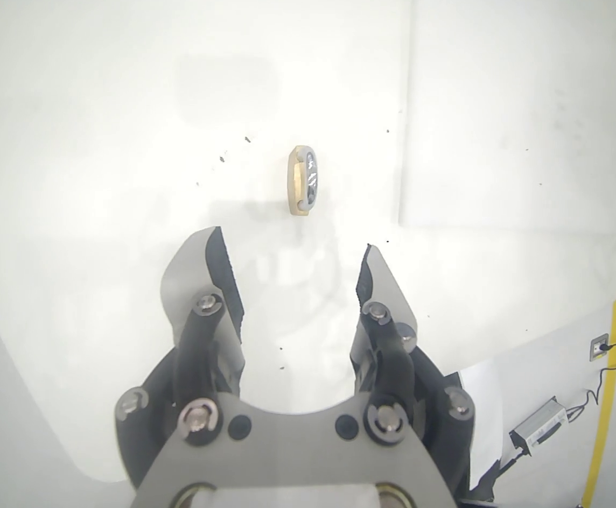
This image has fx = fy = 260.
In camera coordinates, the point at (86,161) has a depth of 0.168 meters.
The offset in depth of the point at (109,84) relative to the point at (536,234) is -0.085 meters.
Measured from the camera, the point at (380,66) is 0.193 meters away.
